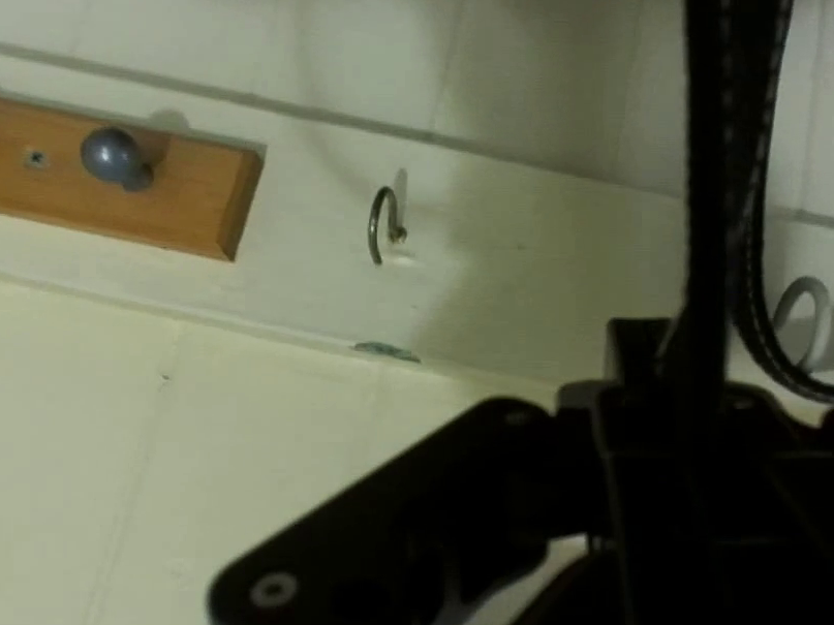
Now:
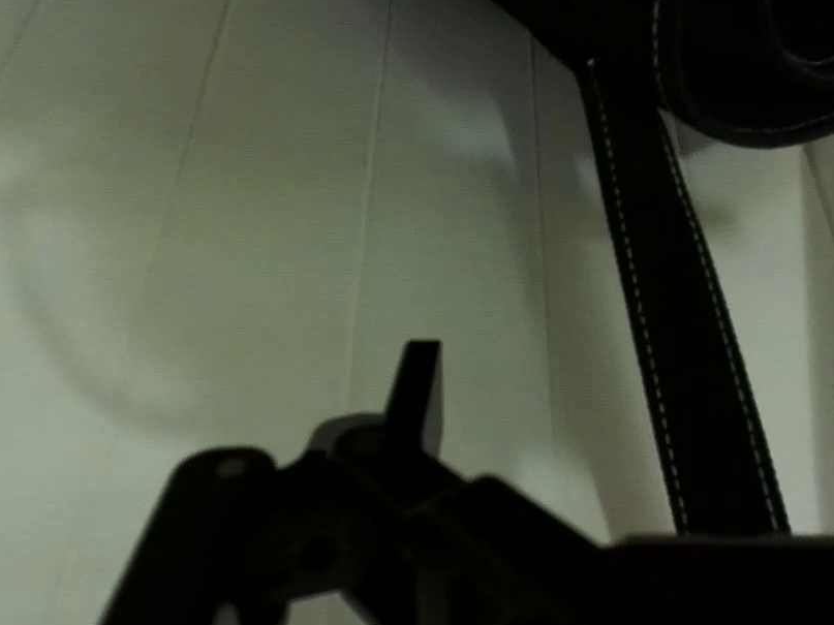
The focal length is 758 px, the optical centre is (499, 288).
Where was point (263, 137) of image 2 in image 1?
out of view
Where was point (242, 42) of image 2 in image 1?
out of view
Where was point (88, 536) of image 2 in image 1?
out of view
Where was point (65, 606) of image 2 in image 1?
[280, 19]
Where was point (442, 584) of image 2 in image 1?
on the gripper
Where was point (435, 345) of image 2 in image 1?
on the gripper
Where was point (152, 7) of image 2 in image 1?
out of view
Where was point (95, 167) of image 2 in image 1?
out of view
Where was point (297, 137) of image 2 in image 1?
out of view
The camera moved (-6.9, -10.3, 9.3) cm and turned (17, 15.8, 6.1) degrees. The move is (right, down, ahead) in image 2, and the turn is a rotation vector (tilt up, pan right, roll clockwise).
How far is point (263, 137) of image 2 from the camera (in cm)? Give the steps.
In image 1: out of view, so can't triangulate
Depth ≈ 33.7 cm
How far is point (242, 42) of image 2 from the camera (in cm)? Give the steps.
In image 1: out of view, so can't triangulate
Depth ≈ 36.1 cm
